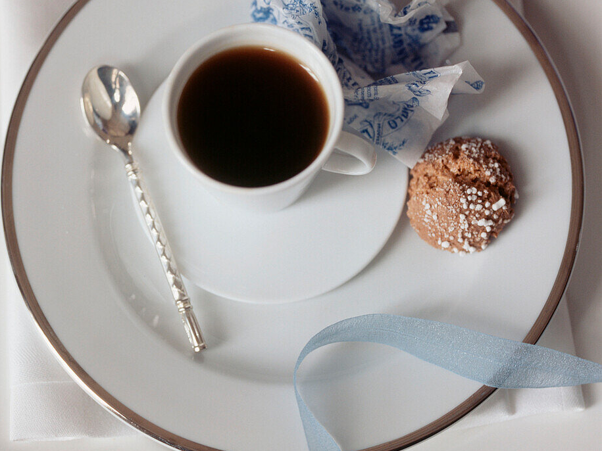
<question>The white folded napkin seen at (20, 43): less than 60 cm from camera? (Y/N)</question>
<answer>Y</answer>
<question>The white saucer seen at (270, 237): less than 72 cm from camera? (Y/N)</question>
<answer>Y</answer>
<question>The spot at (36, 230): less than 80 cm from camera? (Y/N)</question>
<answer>Y</answer>
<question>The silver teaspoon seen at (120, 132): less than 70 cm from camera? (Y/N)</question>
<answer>Y</answer>
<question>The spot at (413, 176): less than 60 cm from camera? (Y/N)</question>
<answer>Y</answer>
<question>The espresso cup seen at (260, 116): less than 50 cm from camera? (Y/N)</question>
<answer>Y</answer>
